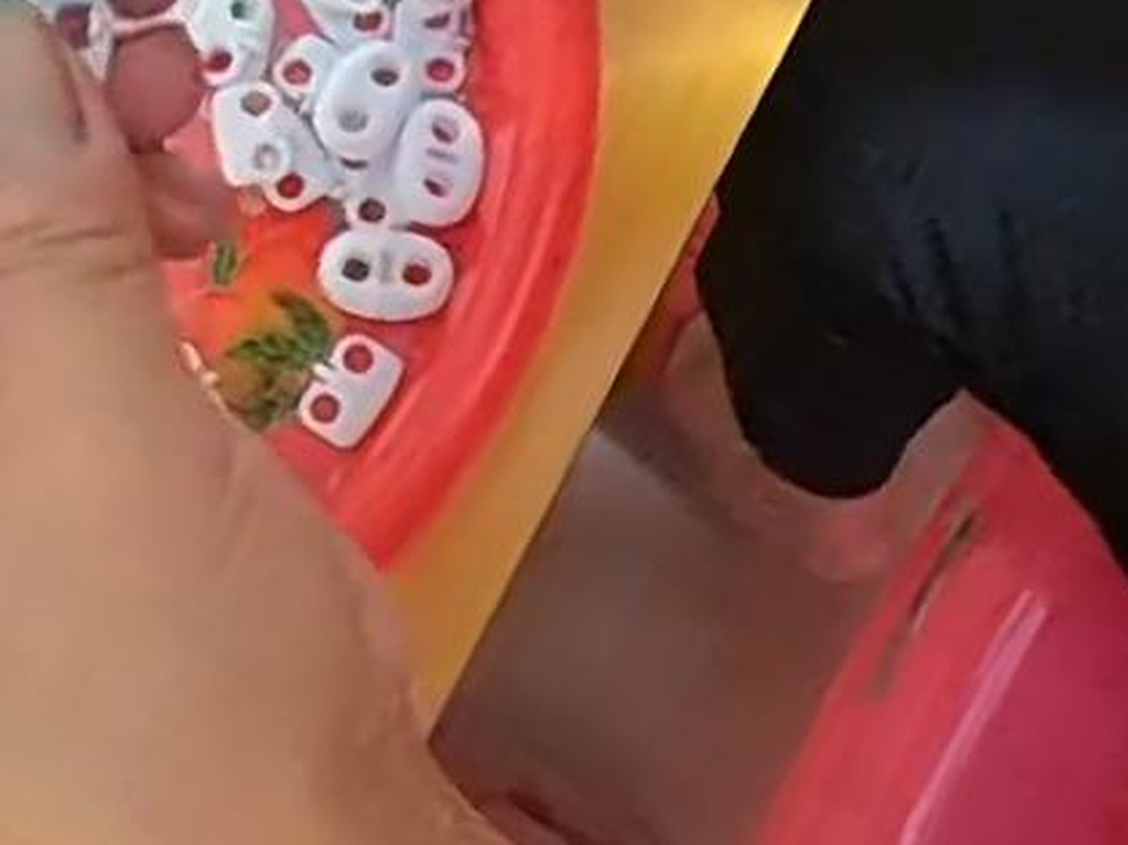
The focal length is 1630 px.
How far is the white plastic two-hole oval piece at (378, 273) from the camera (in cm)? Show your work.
Endpoints: (317, 272), (454, 272)
Actual size: about 2.4 cm
Apparent size = 454 - 317 = 137 px
Depth = focal length * actual size / apparent size = 1630 * 2.4 / 137 = 28.6 cm
